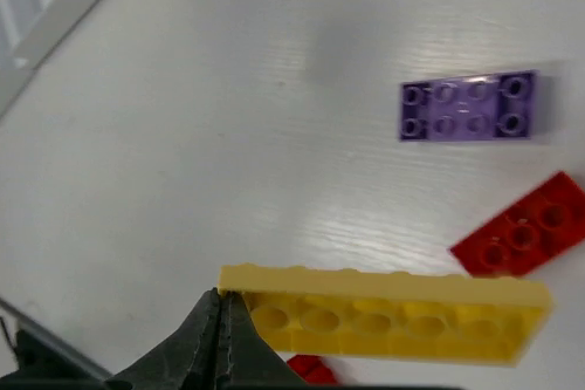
**If the red lego at [556, 216]'s image x-coordinate (increasing rightward) were mistakenly reported using the yellow lego at [460, 319]'s, would the value be too small or too large?**
Too small.

**If they were matching objects, which would take up fewer pixels in this wrist-camera shot, the yellow lego at [460, 319] or the purple lego at [486, 105]?**
The purple lego.

**For a person standing where the camera is and facing the same way, which hand, left or right, is farther from the purple lego at [486, 105]?**
Left.

**If the camera may only move in a straight line, which of the yellow lego at [460, 319] or the purple lego at [486, 105] is the shorter trip to bump?**
The yellow lego.

**If the yellow lego at [460, 319] were exchanged with the red lego at [556, 216], would the yellow lego at [460, 319] have to travel rightward in the camera's view?**
Yes.

**With y measured upward from the image's bottom edge, is the y of the red lego at [556, 216] less than the y of the purple lego at [486, 105]?**
Yes.

